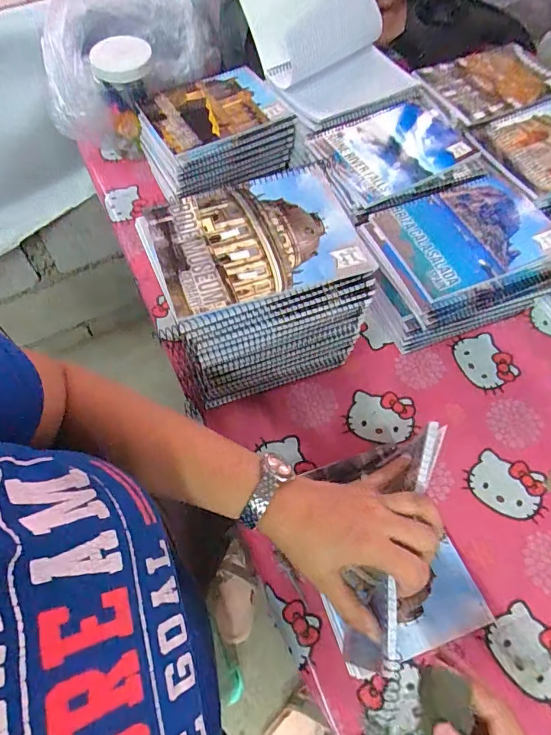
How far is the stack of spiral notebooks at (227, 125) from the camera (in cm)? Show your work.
Opposite edges: (145, 156), (293, 112)
Actual span ~ 25.2 cm
Span in pixels = sqrt((293 - 145)**2 + (156 - 112)**2) = 154 px
Focal length ~ 440 px
Depth = focal length * actual span / span in pixels = 440 * 25.2 / 154 = 72.0 cm
